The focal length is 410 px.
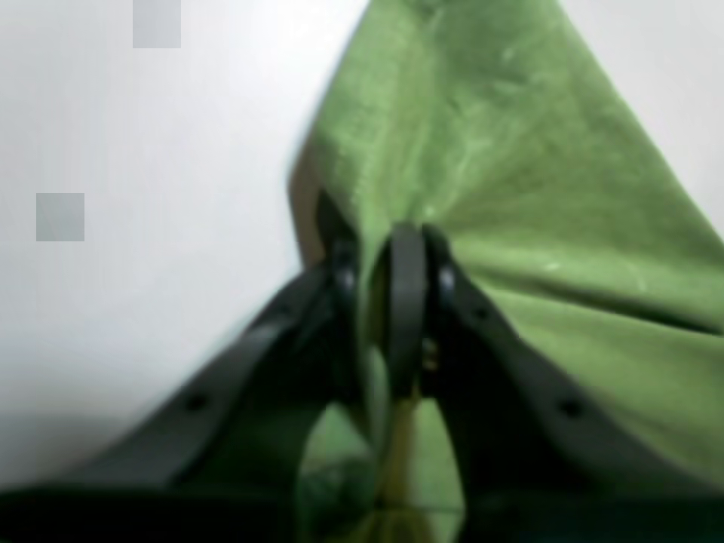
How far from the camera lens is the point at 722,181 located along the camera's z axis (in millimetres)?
157

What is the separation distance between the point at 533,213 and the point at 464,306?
0.056m

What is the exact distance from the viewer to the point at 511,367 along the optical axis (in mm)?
71

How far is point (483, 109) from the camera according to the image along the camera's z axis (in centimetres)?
11.8

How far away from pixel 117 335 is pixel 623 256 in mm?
158

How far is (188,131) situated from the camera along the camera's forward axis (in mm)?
107

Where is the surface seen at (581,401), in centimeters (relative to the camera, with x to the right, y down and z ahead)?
(3.6, 2.1, 6.5)

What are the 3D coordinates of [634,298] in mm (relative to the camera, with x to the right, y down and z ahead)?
(95, 9, 138)

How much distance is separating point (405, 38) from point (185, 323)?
0.322ft

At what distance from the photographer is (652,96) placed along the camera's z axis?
143 mm

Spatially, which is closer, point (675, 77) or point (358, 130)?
point (358, 130)

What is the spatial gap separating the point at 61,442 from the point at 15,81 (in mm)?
89

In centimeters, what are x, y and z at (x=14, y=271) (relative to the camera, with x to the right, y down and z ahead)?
(-8.3, 0.0, 10.2)

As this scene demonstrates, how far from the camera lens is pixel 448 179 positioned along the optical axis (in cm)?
11.8

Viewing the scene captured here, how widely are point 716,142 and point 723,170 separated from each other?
0.040 ft

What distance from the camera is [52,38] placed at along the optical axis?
0.097m

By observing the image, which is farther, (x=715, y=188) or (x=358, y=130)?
(x=715, y=188)

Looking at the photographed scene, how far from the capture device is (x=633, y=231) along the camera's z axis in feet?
0.444

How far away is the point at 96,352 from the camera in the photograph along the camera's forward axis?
108 millimetres

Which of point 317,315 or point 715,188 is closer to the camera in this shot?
point 317,315

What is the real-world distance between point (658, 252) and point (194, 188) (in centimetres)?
15.2
